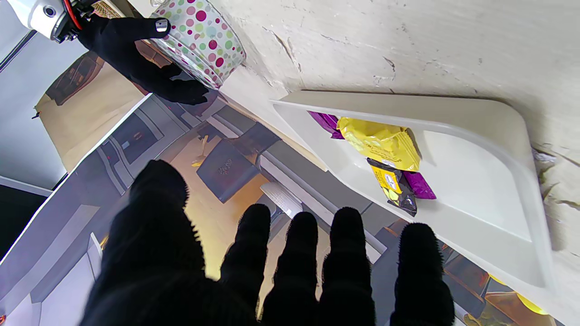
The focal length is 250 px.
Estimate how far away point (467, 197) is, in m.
0.251
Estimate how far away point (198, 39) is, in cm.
32.9
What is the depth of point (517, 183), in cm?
12.0
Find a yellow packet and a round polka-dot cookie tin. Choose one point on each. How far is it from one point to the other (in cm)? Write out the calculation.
Yellow packet: pixel (381, 141), depth ≈ 22.4 cm
Round polka-dot cookie tin: pixel (202, 44), depth ≈ 33.3 cm
Offset in the image plane ≈ 24.3 cm
Depth offset = 33.3 − 22.4 = 10.9 cm
Straight-line distance = √(offset in the image plane² + depth offset²) = √(24.3² + 10.9²) = 26.6 cm
